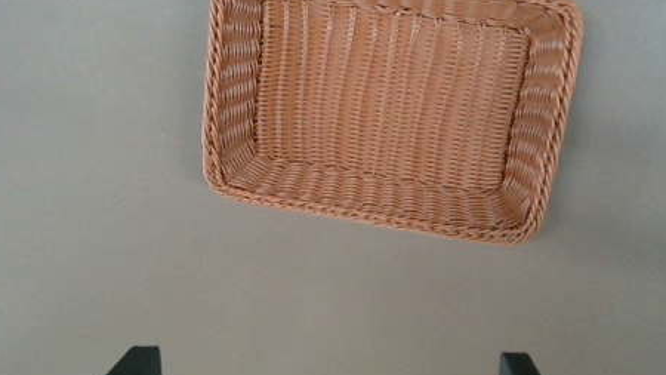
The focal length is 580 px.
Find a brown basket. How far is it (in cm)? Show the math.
Position in the image: (394, 97)
Edges: (208, 70), (564, 122)
Size in pixels = sqrt((564 - 208)**2 + (122 - 70)**2) = 360 px
True size ~ 34.4 cm
Depth = focal length * true size / size in pixels = 580 * 34.4 / 360 = 55.4 cm
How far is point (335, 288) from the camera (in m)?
0.665
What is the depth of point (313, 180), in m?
0.612
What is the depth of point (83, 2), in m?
0.612
